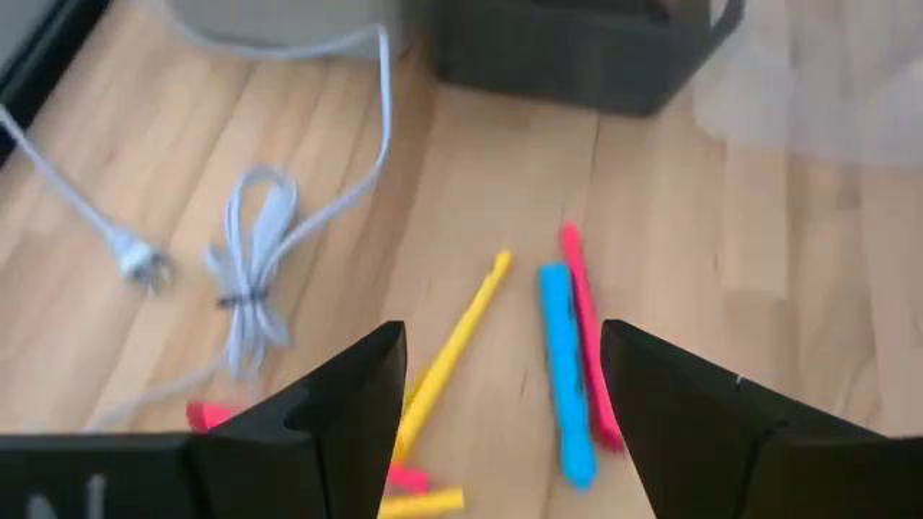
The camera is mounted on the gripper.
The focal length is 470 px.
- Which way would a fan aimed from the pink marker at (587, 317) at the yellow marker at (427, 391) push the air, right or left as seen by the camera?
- Left
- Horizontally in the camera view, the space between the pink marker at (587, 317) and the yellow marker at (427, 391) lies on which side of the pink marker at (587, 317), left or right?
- Left
